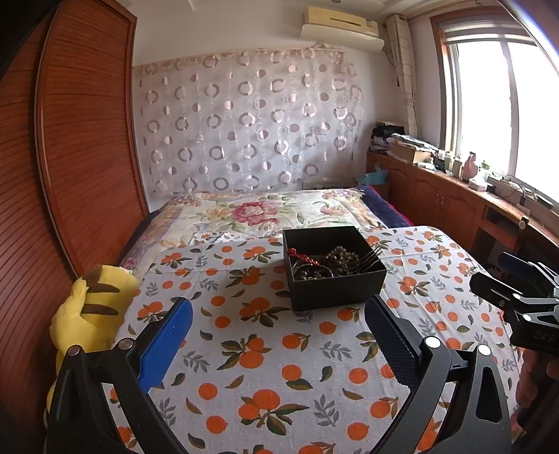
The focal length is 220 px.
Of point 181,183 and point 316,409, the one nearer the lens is point 316,409.
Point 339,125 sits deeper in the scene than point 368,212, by 0.70 m.
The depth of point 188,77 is 1.49 m.
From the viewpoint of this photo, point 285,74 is 1.63 m away.
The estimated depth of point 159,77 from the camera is 1.42 m.
